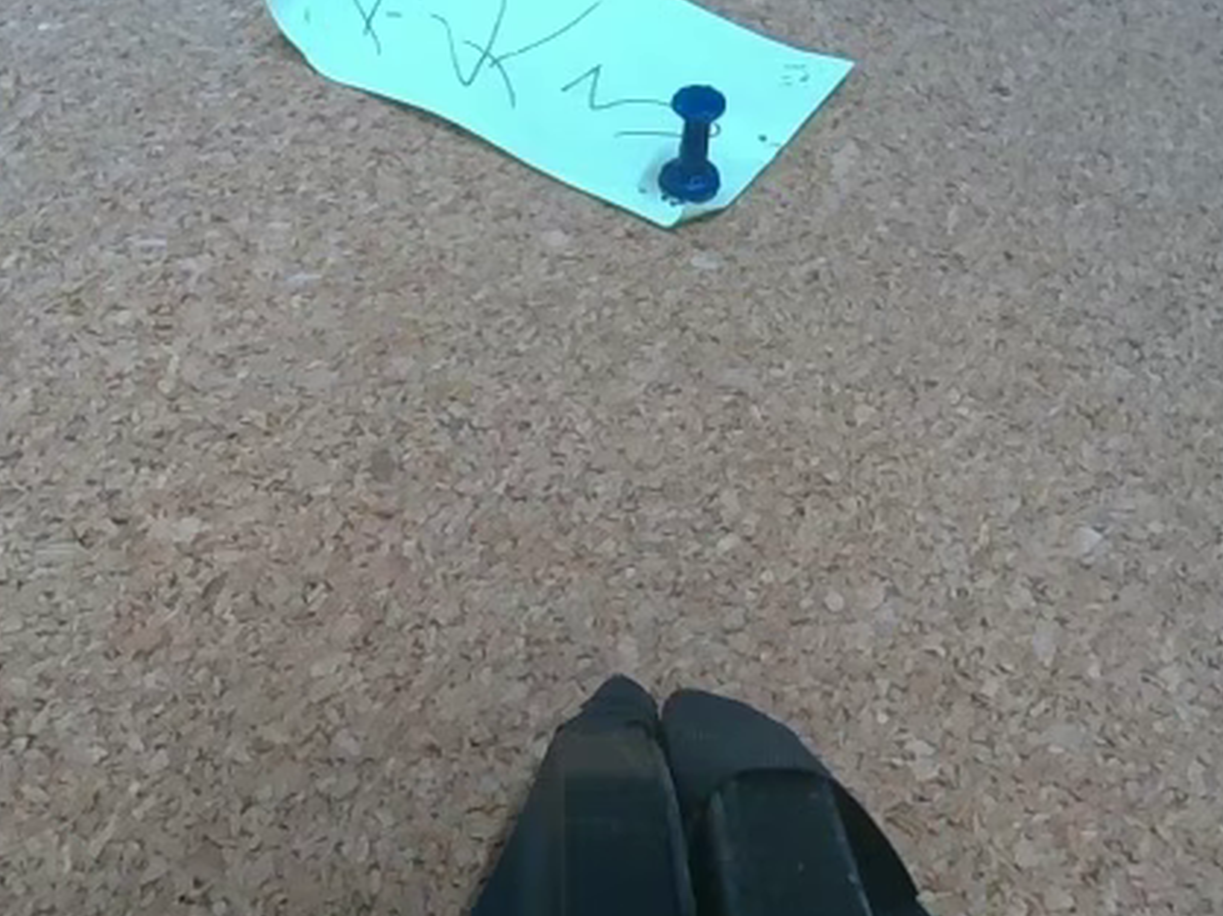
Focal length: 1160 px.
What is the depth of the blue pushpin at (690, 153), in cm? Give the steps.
Real size ≈ 1.3 cm
Edge pixels: (687, 200), (696, 86)
Size in the image = √((696 − 687)² + (200 − 86)²) = 114 px
Depth = focal length × real size / size in the image = 1160 × 1.3 / 114 = 13.2 cm
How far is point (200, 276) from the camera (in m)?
0.132
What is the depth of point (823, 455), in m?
0.125
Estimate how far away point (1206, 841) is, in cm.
10.4
